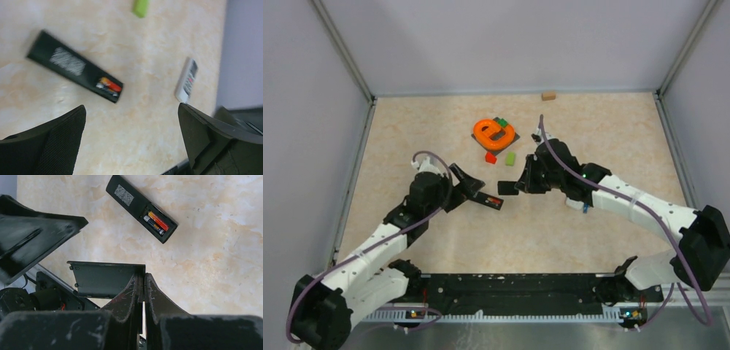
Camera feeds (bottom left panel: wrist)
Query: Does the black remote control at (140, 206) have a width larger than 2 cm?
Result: Yes
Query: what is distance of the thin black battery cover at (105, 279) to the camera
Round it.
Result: 15 cm
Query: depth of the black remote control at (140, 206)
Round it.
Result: 30 cm
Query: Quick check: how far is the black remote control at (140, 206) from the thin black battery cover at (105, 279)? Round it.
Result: 18 cm
